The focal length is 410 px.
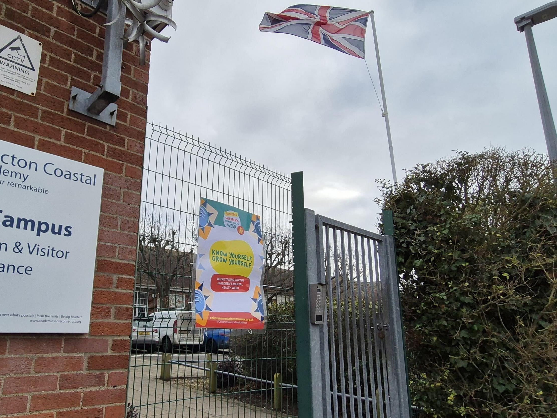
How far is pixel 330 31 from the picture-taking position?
8.18 metres

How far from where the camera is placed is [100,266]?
6.74 feet

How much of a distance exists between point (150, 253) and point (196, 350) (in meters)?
0.82

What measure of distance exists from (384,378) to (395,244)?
150 centimetres

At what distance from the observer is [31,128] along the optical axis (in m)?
1.93

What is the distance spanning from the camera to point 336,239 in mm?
3799

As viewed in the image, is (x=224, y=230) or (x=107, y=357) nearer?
(x=107, y=357)

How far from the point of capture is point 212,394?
122 inches

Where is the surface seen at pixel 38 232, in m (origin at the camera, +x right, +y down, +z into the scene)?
(-1.17, 0.11, 1.83)

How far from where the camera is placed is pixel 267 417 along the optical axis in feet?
11.7

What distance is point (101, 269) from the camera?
2.06m

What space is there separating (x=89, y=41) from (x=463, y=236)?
13.3 feet

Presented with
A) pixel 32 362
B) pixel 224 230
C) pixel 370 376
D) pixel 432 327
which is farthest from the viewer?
pixel 432 327

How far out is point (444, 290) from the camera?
15.2ft

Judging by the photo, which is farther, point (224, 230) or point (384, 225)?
point (384, 225)

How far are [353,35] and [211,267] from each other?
22.6 ft

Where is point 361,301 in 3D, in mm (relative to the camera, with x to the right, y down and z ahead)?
(759, 887, 4000)

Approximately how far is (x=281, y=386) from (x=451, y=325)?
79.0 inches

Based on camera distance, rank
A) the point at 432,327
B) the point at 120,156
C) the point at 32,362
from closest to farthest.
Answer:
the point at 32,362 < the point at 120,156 < the point at 432,327

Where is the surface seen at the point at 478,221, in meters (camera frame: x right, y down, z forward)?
(2.03, 0.15, 4.62)

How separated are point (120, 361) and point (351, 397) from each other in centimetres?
216

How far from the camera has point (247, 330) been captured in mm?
3252

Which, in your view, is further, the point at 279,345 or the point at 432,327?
the point at 432,327
